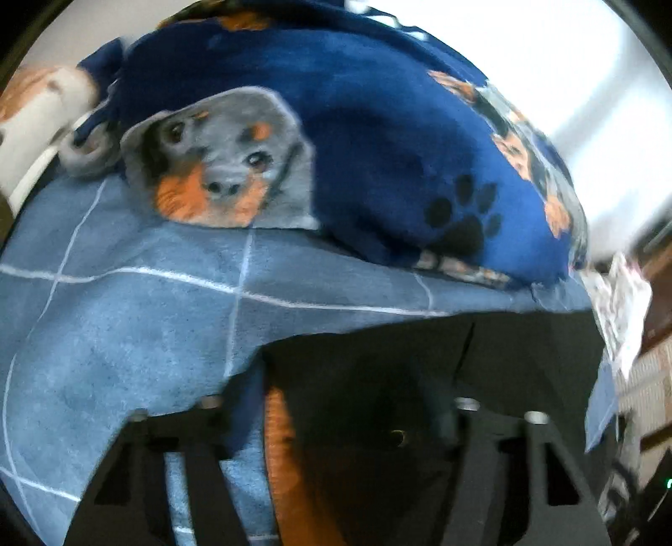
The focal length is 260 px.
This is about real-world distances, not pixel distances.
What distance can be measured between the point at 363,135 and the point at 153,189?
12.3cm

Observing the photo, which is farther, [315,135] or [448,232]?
[448,232]

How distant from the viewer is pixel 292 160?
11.5 centimetres

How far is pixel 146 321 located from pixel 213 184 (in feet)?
0.258

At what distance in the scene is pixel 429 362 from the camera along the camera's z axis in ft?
0.443

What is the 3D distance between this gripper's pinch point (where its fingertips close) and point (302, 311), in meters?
0.028

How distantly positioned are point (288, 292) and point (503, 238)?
0.573 ft

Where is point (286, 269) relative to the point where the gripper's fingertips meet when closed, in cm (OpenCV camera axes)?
(-2.8, -4.3, 1.4)

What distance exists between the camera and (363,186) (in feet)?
0.432

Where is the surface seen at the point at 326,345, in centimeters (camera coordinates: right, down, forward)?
(-0.5, 3.0, 12.3)

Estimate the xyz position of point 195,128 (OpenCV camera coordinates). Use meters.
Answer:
(-0.074, -0.082, 0.102)

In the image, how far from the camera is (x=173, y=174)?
0.112 meters

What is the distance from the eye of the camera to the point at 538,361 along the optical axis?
0.188 metres

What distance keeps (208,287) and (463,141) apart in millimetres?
177

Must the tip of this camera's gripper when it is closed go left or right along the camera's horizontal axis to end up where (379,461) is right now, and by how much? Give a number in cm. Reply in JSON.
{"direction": "right", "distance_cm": 2.0}

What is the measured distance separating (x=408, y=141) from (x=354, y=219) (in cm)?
5.6

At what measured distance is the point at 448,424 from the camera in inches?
2.67

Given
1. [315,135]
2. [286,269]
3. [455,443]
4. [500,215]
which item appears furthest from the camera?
[500,215]

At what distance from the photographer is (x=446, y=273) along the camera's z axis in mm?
191

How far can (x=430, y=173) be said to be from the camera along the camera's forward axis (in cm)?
13.6

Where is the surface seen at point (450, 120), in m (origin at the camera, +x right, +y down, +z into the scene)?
(0.074, -0.106, 0.131)

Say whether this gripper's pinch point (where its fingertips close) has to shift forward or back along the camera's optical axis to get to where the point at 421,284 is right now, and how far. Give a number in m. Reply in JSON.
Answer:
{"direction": "forward", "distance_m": 0.048}

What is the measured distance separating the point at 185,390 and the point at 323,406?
63 millimetres

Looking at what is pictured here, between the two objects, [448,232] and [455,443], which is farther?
[448,232]

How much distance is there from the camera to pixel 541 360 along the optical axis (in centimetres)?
19.2

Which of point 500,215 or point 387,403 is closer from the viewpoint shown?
point 387,403

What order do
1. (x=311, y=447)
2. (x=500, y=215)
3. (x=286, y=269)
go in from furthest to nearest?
(x=500, y=215), (x=286, y=269), (x=311, y=447)
